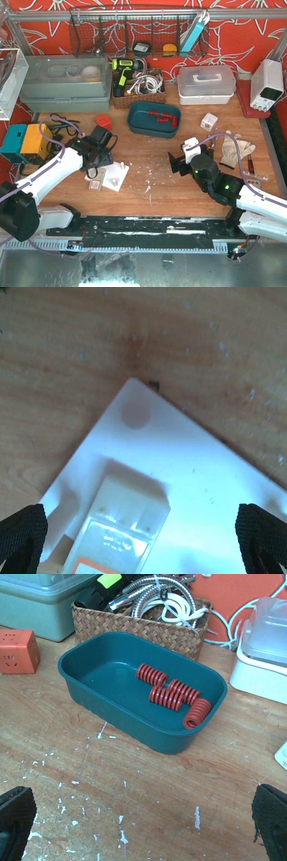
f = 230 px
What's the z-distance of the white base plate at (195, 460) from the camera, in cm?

Approx. 16.6 centimetres.

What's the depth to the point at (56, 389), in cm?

Approx. 17.4 centimetres.

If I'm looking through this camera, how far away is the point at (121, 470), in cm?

Approx. 16.4 centimetres.

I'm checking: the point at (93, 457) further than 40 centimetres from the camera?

No.

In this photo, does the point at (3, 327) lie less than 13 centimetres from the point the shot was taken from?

No.

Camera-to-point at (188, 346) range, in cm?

Approx. 17.4 centimetres.

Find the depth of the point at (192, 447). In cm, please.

Approx. 16.5 centimetres.

